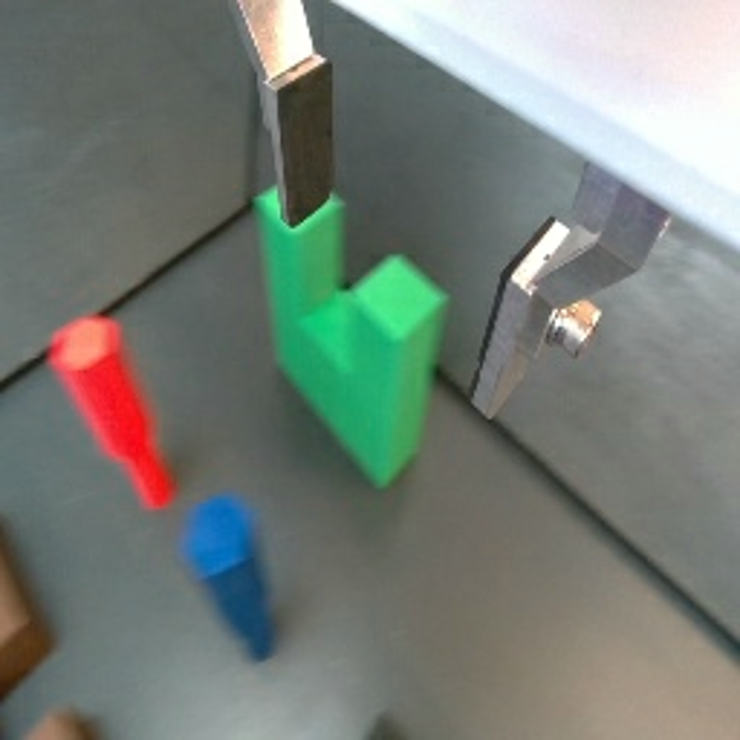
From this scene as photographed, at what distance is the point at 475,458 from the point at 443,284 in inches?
3.51

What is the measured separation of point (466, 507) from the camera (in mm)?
266

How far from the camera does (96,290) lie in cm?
31.6

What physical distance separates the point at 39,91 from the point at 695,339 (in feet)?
1.345

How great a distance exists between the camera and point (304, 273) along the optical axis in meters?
0.239

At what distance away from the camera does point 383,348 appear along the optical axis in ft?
0.667

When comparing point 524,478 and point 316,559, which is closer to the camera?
point 316,559

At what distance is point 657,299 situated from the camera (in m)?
0.247

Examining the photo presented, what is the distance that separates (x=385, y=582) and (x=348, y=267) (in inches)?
7.12

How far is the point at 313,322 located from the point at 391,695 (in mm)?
149

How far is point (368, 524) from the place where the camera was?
0.258 metres

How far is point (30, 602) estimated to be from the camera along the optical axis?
0.727 feet

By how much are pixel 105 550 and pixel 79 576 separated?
15 mm

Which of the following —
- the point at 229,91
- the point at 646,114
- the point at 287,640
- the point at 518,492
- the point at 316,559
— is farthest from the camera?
the point at 229,91

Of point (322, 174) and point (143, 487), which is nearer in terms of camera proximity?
point (322, 174)

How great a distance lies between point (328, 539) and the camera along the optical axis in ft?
0.830

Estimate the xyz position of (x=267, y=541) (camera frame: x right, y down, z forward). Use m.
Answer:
(-0.052, 0.070, 0.250)

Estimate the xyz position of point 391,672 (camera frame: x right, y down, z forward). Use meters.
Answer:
(0.015, 0.111, 0.222)

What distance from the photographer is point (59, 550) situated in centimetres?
24.3

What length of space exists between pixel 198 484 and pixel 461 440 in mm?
161

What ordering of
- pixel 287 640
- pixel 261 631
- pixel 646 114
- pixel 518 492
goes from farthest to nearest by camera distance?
pixel 518 492, pixel 287 640, pixel 261 631, pixel 646 114

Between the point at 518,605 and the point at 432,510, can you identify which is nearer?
the point at 518,605

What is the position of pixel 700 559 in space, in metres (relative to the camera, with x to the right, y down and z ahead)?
(0.178, 0.073, 0.235)
